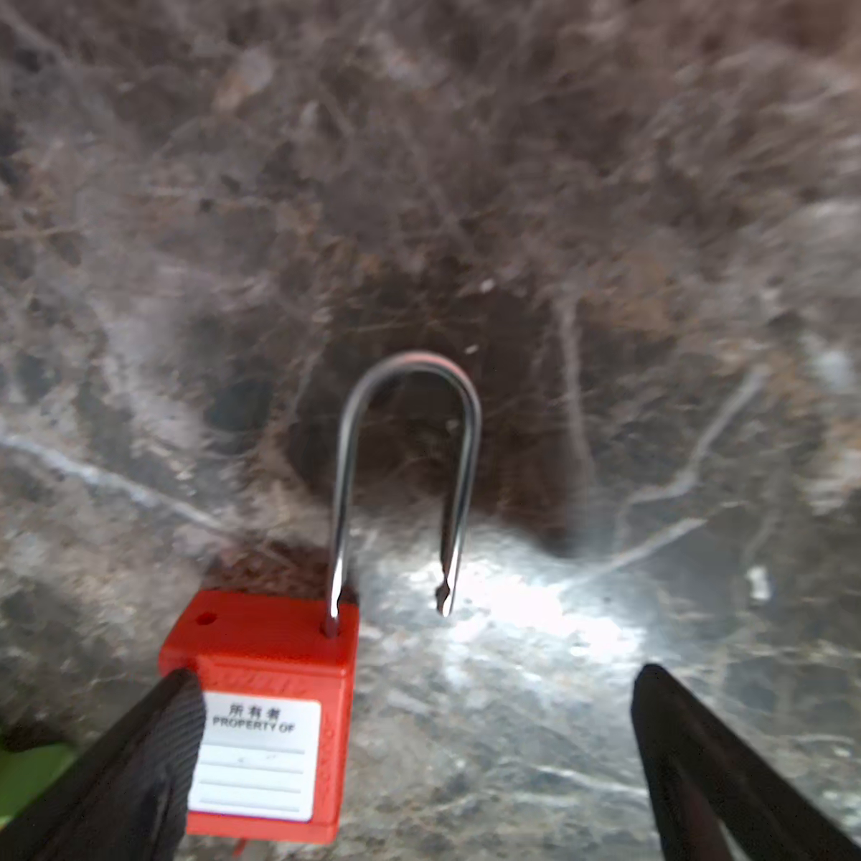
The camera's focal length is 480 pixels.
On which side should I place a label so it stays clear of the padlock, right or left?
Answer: right
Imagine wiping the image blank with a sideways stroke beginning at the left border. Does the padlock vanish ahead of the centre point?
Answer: yes
